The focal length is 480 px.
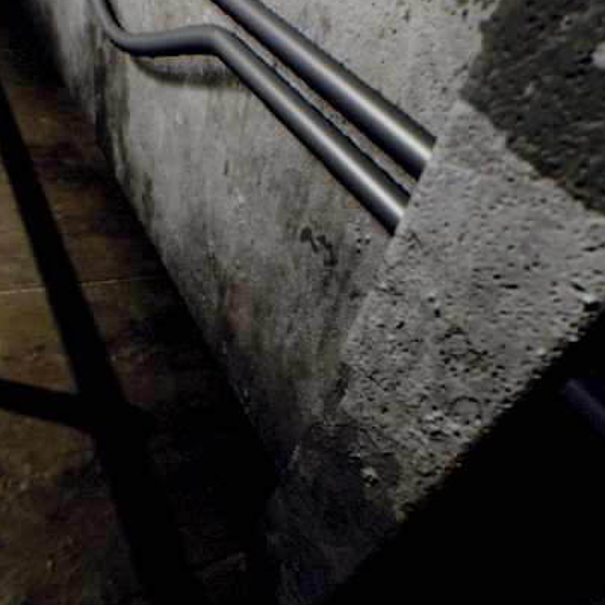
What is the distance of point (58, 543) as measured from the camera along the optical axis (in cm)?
122

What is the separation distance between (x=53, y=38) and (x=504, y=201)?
3.82 meters

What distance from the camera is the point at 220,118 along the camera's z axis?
155 centimetres

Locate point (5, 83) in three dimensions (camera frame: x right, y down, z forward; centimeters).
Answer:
(-183, -132, 314)

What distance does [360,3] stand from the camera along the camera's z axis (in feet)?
3.22

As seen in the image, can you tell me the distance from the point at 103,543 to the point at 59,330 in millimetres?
837

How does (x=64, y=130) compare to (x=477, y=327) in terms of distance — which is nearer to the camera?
(x=477, y=327)

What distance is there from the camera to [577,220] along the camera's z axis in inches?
18.4

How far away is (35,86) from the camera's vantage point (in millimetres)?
3228

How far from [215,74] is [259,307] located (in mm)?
707

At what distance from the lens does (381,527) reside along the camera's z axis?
788 millimetres

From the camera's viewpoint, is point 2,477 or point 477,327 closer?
point 477,327

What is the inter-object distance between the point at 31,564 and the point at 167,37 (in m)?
1.52

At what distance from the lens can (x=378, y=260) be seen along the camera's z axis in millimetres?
1032

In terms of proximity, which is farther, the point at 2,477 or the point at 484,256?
the point at 2,477

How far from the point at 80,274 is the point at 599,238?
198cm

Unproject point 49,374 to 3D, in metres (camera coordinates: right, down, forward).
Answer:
(-0.86, 0.25, 1.62)

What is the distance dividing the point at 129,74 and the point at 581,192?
221 centimetres

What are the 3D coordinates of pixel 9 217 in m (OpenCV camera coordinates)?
(-1.29, -0.36, 2.19)

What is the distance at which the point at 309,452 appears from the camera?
956 mm

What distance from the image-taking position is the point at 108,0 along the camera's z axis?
214 centimetres

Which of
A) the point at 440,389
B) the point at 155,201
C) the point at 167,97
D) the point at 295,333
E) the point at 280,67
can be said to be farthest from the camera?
the point at 155,201

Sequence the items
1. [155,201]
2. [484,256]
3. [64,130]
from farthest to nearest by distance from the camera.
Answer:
[64,130]
[155,201]
[484,256]
